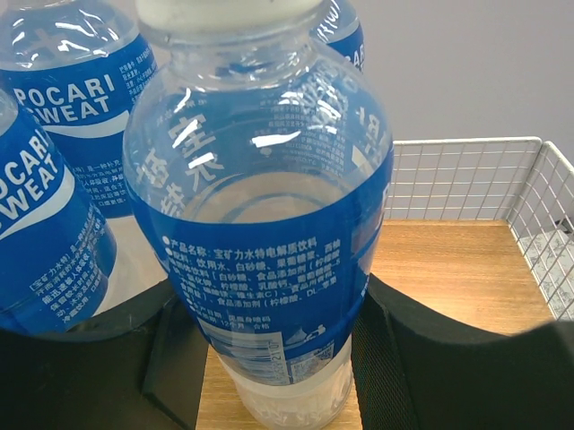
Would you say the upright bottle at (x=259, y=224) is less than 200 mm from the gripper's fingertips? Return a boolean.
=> true
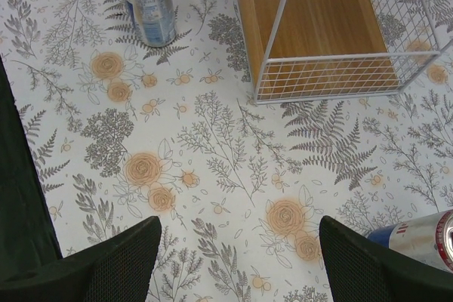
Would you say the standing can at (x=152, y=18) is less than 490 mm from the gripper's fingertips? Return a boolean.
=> true
